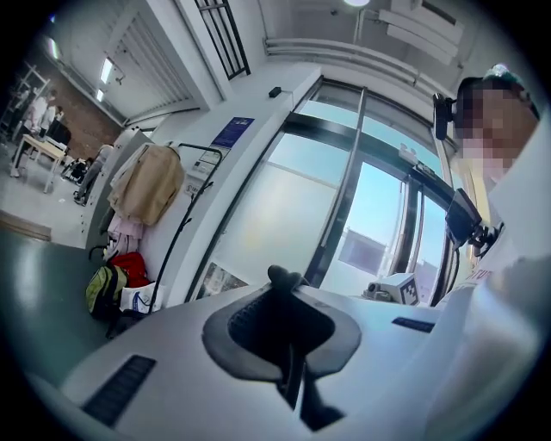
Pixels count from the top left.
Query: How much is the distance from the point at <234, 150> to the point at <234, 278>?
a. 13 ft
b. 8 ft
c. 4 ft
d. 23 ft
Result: c
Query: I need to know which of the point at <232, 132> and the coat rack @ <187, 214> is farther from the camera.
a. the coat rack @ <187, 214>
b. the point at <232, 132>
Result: b
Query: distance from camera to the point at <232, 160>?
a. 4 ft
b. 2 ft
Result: a
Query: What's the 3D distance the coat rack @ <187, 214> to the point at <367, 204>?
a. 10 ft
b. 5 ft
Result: b
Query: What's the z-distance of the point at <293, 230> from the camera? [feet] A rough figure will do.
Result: 4 ft
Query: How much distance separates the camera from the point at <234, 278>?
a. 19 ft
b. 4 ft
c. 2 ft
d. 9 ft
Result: b
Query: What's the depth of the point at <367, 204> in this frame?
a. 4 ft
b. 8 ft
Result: a
